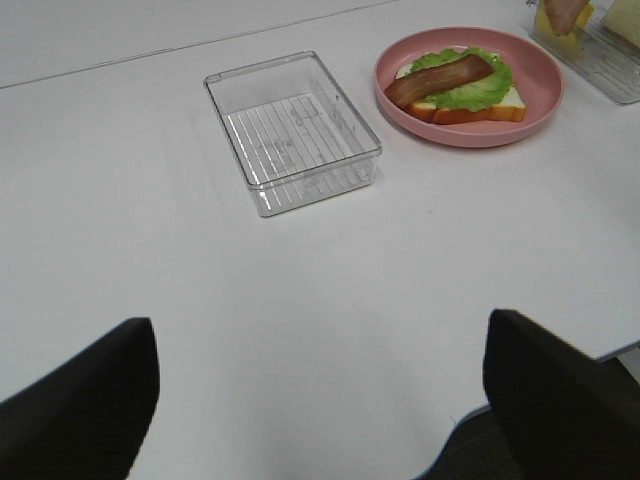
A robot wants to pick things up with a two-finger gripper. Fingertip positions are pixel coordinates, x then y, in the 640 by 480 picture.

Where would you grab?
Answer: [[310, 105], [344, 86]]

